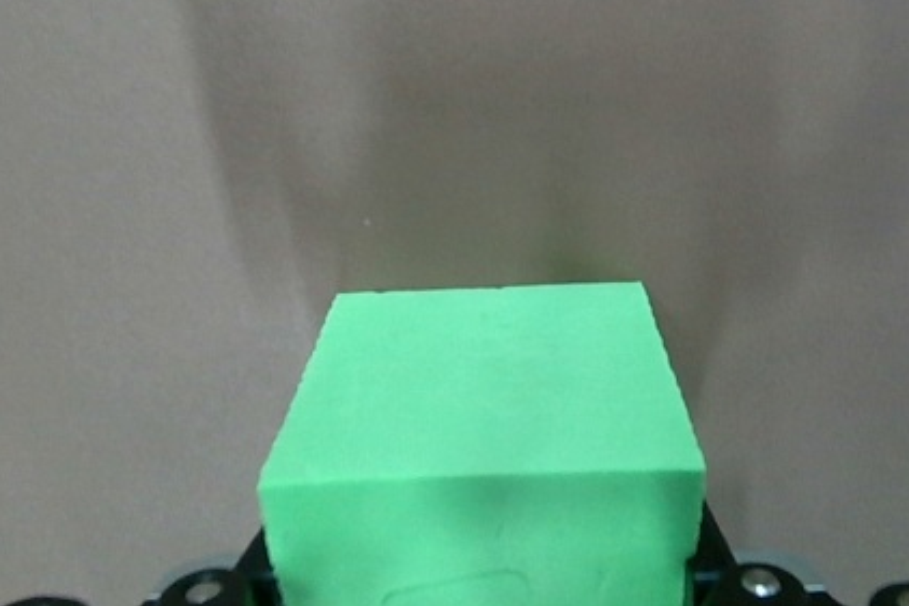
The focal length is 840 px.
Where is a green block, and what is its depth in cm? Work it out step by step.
Pixel: (483, 481)
Endpoints: (259, 496), (701, 496)
Size in pixels = 701 − 259 = 442 px
Physical size ≈ 5.7 cm
Depth = focal length × physical size / size in pixels = 840 × 5.7 / 442 = 10.8 cm
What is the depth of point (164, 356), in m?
0.17
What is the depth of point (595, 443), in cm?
11.2
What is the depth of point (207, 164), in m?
0.16
